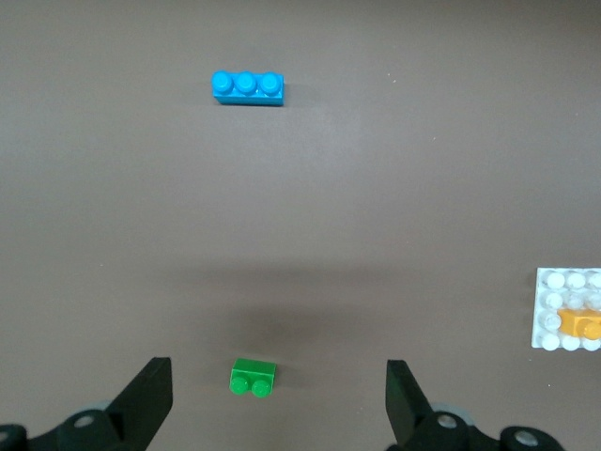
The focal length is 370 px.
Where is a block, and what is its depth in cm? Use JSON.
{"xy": [245, 88], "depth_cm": 47.3}
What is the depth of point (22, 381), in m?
0.567
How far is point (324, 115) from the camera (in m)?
0.526
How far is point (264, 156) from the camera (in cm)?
53.2
